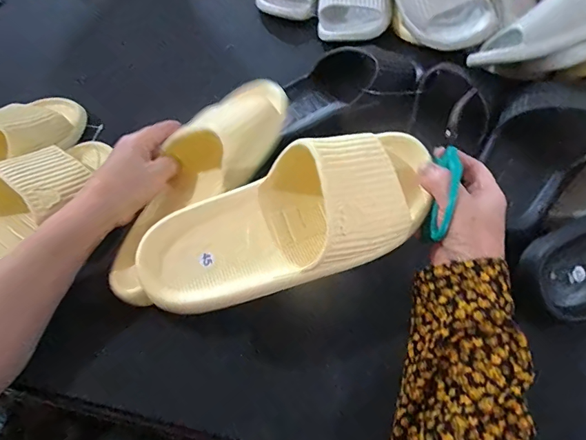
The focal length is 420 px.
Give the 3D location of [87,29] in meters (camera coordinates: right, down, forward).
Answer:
(-0.361, -0.335, 0.737)

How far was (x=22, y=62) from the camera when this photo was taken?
0.733 meters

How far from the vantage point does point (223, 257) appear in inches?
13.35

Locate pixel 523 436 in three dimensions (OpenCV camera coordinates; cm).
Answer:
(15.9, 14.9, 29.0)

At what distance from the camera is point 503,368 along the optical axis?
307mm

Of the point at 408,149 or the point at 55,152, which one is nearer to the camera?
the point at 408,149

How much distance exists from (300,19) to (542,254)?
0.528m

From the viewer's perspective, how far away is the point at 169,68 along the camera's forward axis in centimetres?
85.9

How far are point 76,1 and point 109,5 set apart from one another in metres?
0.062

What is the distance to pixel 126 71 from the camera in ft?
2.666

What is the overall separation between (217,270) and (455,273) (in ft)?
0.619

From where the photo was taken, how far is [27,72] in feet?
2.445

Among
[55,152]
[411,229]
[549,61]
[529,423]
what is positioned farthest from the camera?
[549,61]

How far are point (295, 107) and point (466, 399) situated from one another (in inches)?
15.38

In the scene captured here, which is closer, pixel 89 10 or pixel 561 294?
pixel 561 294

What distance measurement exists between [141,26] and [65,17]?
0.127 m

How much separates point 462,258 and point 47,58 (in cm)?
77.5

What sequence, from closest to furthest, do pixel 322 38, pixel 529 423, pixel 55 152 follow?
1. pixel 529 423
2. pixel 55 152
3. pixel 322 38

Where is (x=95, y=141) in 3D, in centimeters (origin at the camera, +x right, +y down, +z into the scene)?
(-24.0, -9.6, 51.0)

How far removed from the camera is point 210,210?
1.126ft

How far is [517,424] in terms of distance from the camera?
294 mm

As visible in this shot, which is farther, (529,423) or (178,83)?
(178,83)

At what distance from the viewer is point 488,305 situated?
311 mm
